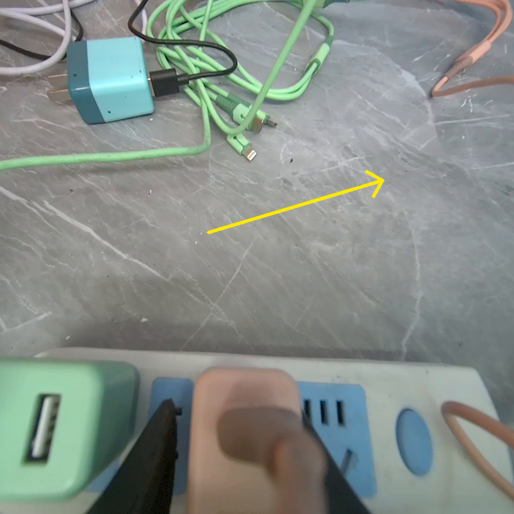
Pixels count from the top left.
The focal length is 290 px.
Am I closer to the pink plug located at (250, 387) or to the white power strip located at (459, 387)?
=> pink plug
